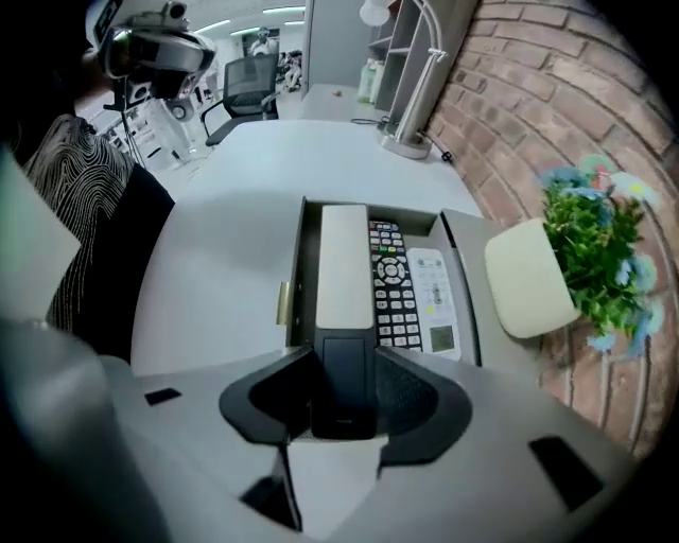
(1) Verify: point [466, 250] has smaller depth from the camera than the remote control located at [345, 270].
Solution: No
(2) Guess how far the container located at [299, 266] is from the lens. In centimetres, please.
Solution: Roughly 15.5 centimetres
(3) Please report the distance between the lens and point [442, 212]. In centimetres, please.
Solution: Roughly 18.6 centimetres
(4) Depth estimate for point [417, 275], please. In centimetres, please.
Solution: Roughly 16.6 centimetres
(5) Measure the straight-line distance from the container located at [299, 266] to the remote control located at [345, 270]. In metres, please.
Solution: Roughly 0.063 metres
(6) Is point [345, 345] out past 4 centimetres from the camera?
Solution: Yes
